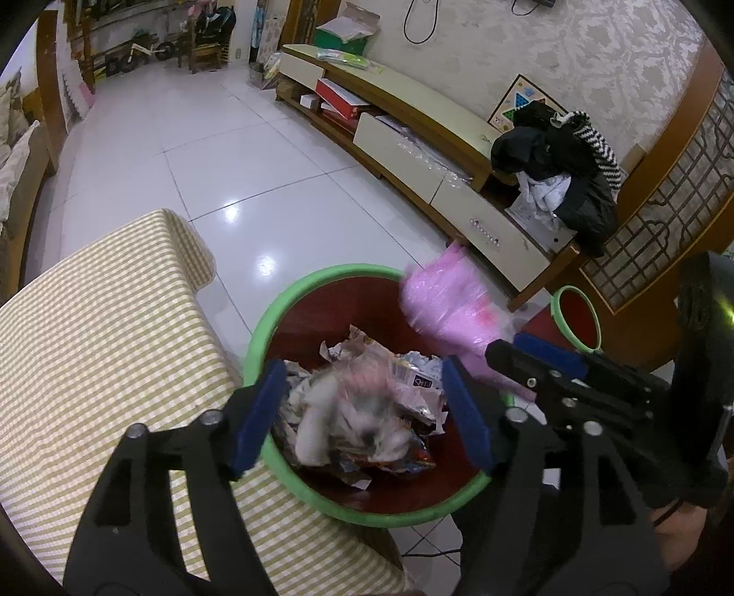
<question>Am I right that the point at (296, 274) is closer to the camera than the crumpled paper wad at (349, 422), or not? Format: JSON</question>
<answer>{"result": false}</answer>
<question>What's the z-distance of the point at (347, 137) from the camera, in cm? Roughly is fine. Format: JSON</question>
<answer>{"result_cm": 120}</answer>
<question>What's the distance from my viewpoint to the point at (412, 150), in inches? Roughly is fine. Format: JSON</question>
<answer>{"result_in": 38}</answer>
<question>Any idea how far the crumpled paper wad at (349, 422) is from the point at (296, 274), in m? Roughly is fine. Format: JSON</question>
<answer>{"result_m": 0.65}</answer>
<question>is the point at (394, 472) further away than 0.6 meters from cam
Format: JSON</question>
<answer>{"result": false}</answer>
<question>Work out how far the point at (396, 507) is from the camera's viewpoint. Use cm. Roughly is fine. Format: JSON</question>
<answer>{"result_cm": 18}</answer>
